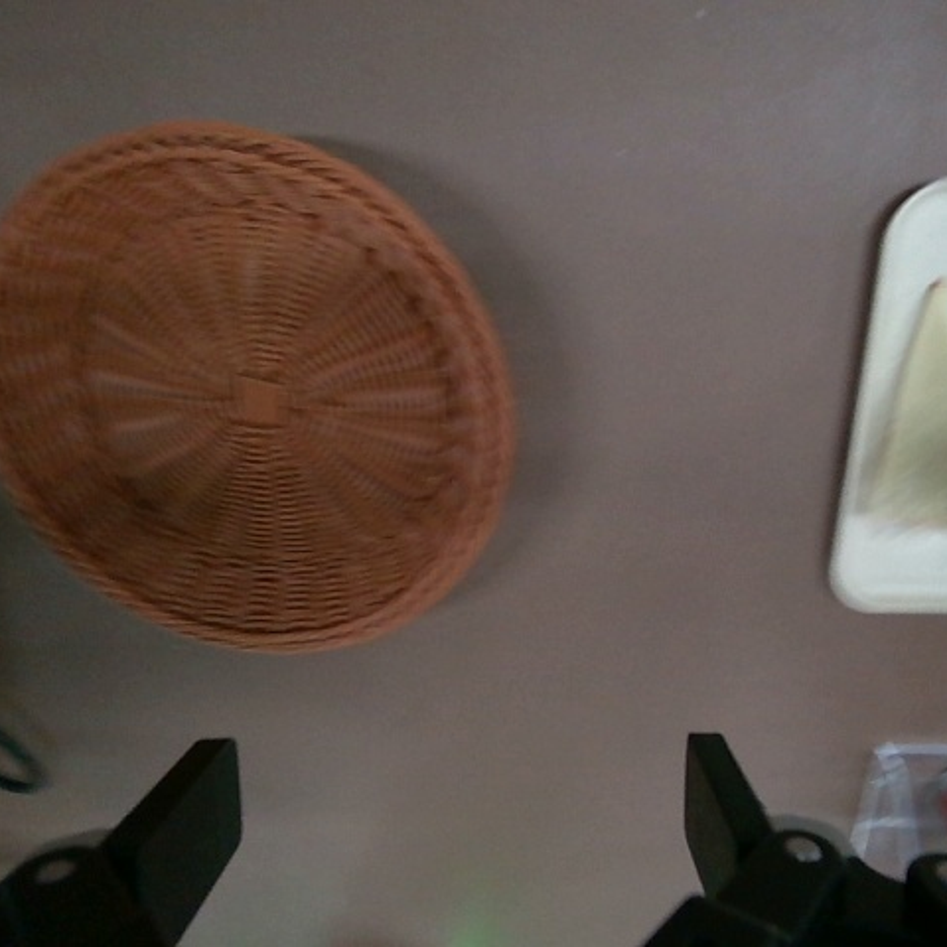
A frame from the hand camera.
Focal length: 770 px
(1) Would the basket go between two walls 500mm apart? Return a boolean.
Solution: true
